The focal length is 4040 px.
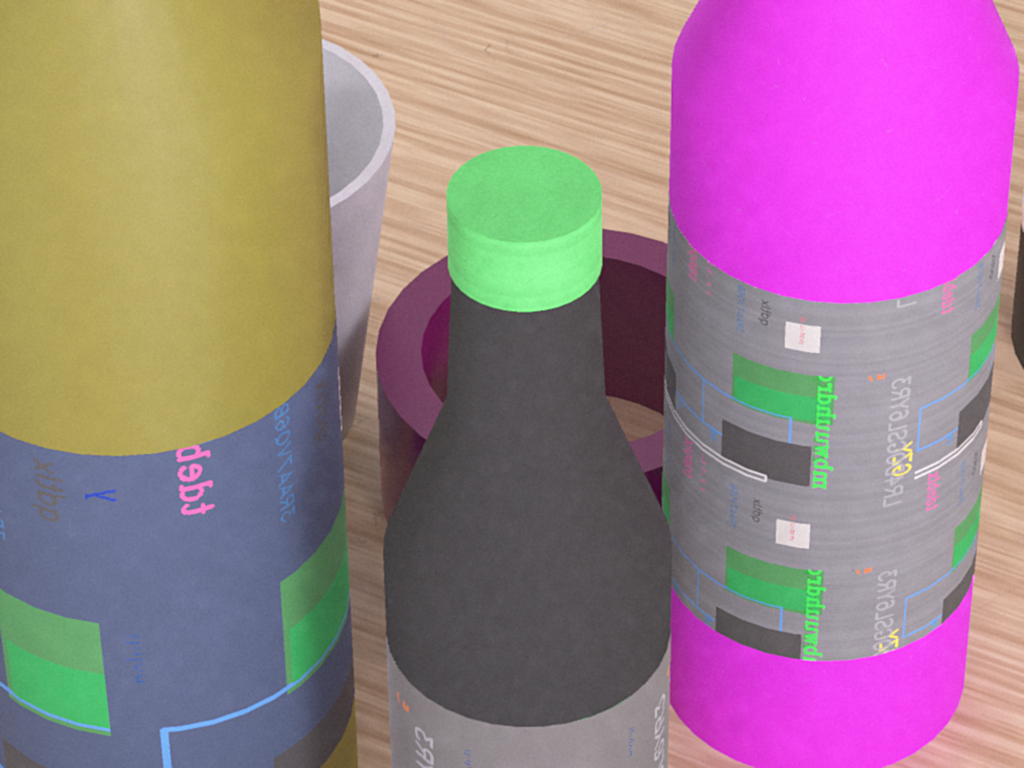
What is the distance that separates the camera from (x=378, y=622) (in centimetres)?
102.0

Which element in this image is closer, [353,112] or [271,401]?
[271,401]

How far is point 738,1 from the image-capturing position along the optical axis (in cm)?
86.0

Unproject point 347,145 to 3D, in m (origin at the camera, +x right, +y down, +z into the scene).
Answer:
(-0.043, -0.062, 1.051)

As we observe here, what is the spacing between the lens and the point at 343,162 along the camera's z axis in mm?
1055

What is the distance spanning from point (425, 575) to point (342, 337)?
22.5cm

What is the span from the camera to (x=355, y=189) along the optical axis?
1.000 m

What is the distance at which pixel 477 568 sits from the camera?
2.660ft

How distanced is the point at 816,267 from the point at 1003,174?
1.87 inches

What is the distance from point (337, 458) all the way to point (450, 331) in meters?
0.098

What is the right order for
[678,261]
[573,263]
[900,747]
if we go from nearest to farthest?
[573,263] → [678,261] → [900,747]

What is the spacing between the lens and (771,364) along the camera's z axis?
35.28 inches

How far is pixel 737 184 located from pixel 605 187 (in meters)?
0.284

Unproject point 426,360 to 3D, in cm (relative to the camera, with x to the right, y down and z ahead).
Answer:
(-2.2, -0.6, 103.9)

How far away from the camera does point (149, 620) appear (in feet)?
2.852

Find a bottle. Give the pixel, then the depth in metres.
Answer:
[527,505], 0.804 metres

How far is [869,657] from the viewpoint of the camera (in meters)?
0.954

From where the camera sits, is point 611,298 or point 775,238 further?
point 611,298
